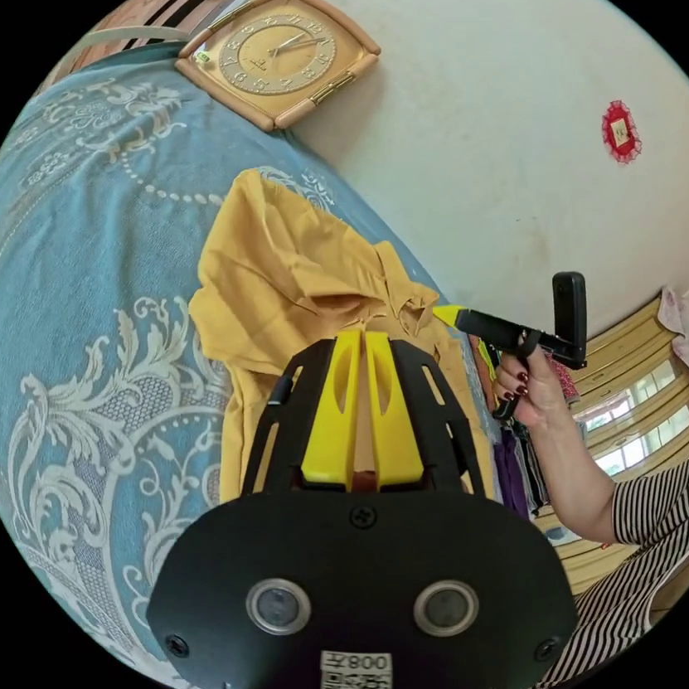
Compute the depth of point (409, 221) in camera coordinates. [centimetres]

111.6 centimetres

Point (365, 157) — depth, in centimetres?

86.3 centimetres

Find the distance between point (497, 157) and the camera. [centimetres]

76.0 centimetres

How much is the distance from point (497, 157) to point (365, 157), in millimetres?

664 millimetres

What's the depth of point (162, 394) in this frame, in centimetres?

19.7 centimetres

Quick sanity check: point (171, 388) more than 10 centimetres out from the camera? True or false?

true

